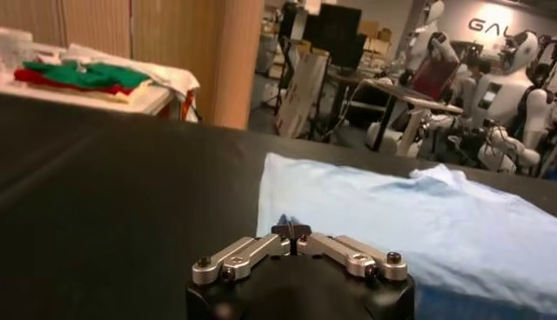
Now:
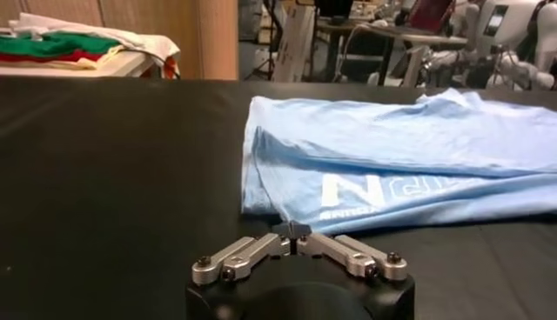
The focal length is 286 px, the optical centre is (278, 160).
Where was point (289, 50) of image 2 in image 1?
[297, 91]
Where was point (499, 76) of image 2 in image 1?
[489, 148]
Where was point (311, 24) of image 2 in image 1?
[321, 72]
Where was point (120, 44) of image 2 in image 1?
[150, 79]
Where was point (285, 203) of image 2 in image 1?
hidden
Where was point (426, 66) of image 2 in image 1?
[424, 126]
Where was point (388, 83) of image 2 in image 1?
[388, 134]
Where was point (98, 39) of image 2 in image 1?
[133, 73]
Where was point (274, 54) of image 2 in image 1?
[283, 91]
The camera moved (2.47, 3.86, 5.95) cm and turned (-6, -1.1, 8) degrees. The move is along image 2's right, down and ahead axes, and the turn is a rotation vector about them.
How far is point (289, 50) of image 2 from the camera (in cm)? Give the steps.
In image 1: (297, 91)
Lens distortion: small
Corrected for the turn = (297, 91) rotated by (6, 1.1, -8) degrees = (291, 56)
Parallax in y = 56 - 50 = 6 px, too small to triangulate
Depth ≈ 261.3 cm
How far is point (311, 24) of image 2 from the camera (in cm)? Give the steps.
In image 1: (321, 72)
Lens distortion: small
Corrected for the turn = (321, 72) rotated by (6, 1.1, -8) degrees = (313, 32)
Parallax in y = 32 - 24 = 8 px, too small to triangulate
Depth ≈ 220.1 cm
